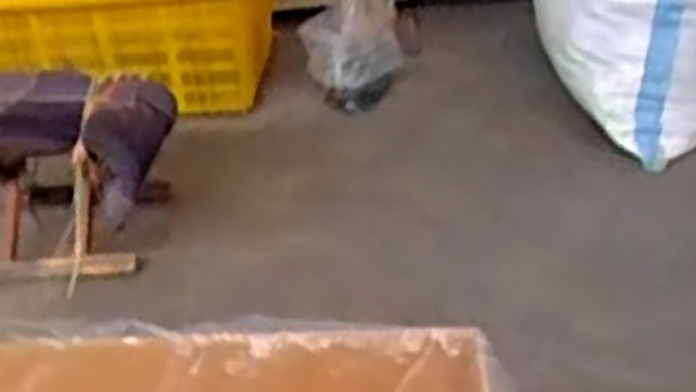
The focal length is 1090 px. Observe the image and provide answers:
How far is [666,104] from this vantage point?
1.725 m

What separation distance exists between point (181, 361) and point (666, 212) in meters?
0.911

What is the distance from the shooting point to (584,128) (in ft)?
5.869

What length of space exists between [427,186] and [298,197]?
0.196 m

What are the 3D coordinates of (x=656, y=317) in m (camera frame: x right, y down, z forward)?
(0.372, 0.146, 1.346)

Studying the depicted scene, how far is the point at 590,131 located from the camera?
1.773m

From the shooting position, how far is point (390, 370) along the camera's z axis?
2.824 feet

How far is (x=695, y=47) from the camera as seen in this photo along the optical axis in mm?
1700

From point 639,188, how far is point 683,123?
0.147 m

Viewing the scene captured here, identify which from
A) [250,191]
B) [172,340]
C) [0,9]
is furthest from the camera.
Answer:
[0,9]

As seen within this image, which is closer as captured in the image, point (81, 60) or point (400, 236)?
point (400, 236)

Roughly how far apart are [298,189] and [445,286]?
314 mm

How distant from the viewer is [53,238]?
158.8 centimetres

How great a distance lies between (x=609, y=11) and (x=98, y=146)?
81.7cm

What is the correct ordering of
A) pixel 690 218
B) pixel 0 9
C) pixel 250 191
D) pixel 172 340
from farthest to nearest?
pixel 0 9 > pixel 250 191 > pixel 690 218 > pixel 172 340

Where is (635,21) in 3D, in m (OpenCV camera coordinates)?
(0.450, -0.274, 1.713)

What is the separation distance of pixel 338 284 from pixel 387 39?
67.7cm

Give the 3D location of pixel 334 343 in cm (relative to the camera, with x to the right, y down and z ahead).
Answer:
(-1.1, 11.4, 85.7)

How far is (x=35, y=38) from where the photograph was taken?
190.5 cm

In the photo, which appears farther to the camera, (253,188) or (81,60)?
(81,60)

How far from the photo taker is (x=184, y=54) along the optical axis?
6.272 ft

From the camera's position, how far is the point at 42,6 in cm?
188.9

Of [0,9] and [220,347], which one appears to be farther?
[0,9]
